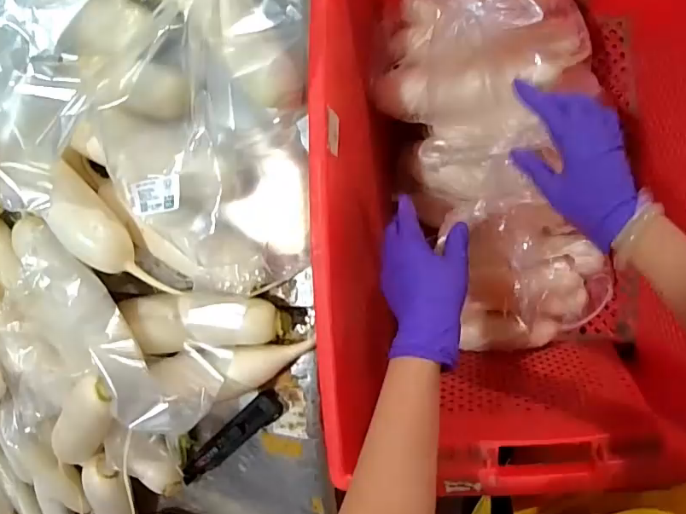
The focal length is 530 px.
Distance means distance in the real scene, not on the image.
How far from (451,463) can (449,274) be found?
0.187m

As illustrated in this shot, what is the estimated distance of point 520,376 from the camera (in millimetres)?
629

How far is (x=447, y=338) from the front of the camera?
45.5 centimetres

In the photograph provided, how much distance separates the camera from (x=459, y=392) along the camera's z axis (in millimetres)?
599

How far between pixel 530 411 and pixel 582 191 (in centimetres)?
25.6

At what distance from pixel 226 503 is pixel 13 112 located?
0.502m

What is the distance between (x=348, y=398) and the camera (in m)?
0.514

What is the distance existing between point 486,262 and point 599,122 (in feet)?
0.787

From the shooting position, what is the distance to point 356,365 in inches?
20.99

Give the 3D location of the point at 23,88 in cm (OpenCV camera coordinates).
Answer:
(-33.6, -16.2, 44.9)

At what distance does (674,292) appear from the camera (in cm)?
36.2

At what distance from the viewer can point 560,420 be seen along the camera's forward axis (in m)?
0.509

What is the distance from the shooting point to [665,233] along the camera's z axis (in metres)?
0.373

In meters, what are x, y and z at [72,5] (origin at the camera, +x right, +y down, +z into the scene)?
(-0.274, -0.237, 0.424)

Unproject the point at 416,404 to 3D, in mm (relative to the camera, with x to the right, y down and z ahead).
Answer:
(59, 123, 422)

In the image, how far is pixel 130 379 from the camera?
0.422 m

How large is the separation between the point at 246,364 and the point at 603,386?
41.8cm
